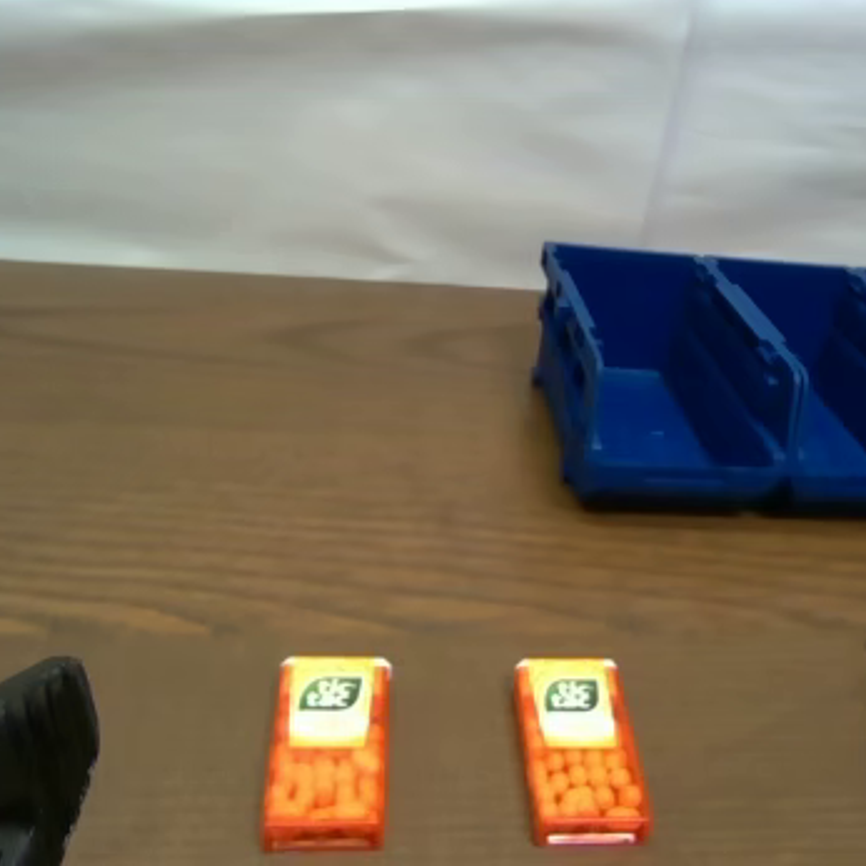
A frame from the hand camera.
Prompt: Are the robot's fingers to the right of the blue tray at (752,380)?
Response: No.

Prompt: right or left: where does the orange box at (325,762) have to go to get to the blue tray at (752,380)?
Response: Right.

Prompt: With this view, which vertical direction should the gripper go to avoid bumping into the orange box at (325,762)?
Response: Up.

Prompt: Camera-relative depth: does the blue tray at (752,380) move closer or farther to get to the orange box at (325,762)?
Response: Closer.

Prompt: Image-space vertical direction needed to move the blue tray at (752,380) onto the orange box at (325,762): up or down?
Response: Down.

